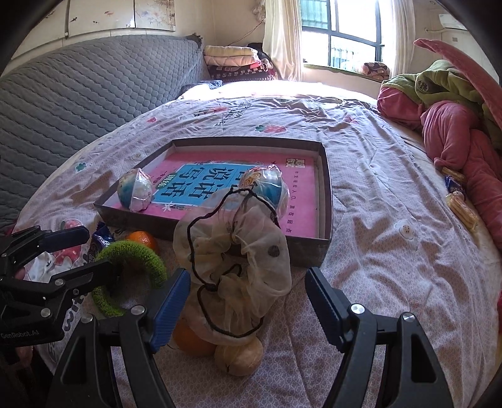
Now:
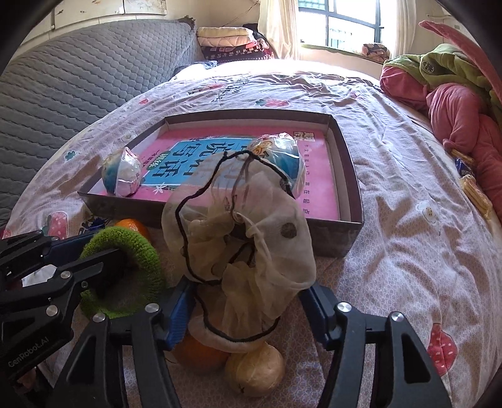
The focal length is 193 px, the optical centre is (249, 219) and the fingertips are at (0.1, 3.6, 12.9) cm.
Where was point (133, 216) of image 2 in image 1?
[144, 229]
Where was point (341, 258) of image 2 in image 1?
[312, 268]
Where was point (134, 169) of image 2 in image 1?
[147, 189]
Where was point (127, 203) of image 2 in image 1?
[138, 217]
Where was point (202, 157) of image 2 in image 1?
[205, 181]
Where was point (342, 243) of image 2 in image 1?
[315, 255]
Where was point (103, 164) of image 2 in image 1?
[117, 181]
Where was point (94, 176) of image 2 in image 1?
[108, 191]
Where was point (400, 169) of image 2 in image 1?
[383, 190]
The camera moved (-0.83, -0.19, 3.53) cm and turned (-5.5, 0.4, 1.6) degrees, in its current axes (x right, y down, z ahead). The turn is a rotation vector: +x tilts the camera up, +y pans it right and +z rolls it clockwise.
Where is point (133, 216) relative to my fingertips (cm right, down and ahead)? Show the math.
Same point in image 1: (144, 229)
Lens distortion: too large to triangulate
Depth: about 15.9 cm
Right of the camera: about -11.0 cm
Down from the camera: about -0.3 cm
Offset = (right, down, depth) - fingertips = (-11.0, -0.3, 15.9) - (0.1, 3.6, 12.9) = (-11.1, -3.9, 3.0) cm
Is that point where the fingertips would close? no
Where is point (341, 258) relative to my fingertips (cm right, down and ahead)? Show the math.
Same point in image 1: (312, 268)
Lens distortion: too large to triangulate
Depth: about 13.1 cm
Right of the camera: about 6.9 cm
Down from the camera: about 2.9 cm
Offset = (right, down, depth) - fingertips = (6.9, 2.9, 13.1) - (0.1, 3.6, 12.9) = (6.8, -0.7, 0.2) cm
Is that point where the fingertips would close? no
